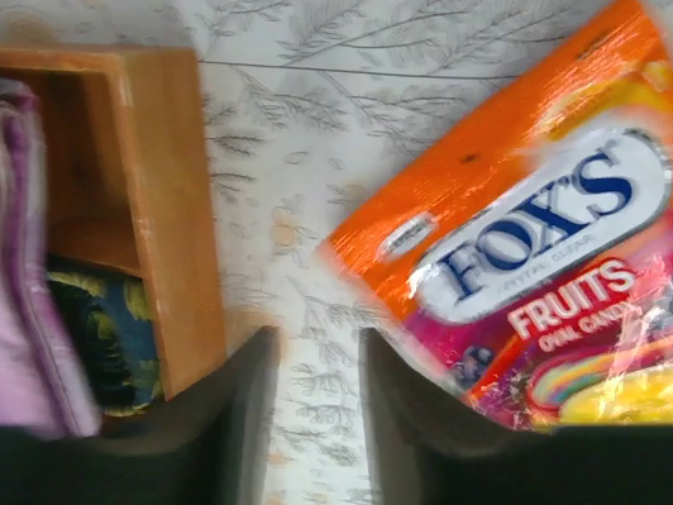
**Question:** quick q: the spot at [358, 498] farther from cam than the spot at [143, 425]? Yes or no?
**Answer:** Yes.

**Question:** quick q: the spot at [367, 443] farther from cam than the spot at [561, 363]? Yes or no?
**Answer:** Yes.

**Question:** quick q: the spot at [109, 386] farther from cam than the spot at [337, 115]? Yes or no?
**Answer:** Yes.

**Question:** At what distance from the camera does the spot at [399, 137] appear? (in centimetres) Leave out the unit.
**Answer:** 19.9

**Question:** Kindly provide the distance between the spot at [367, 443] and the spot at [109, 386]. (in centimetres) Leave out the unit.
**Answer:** 14.0

